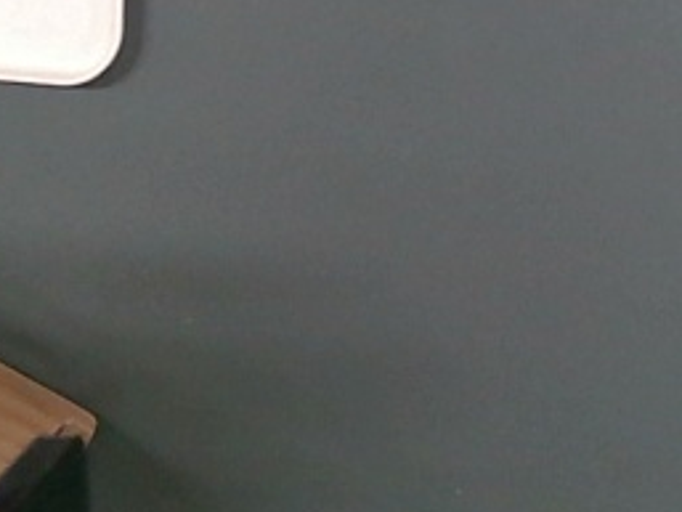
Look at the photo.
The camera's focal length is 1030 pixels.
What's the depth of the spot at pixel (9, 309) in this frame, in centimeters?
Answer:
about 63 centimeters
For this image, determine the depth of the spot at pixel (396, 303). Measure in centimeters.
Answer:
about 60 centimeters
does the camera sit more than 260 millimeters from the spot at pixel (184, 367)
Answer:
yes
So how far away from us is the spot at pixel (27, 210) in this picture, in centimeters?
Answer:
about 62 centimeters
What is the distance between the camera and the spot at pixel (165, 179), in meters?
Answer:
about 0.60 meters
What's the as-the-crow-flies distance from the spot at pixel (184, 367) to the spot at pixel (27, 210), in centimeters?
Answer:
about 13 centimeters
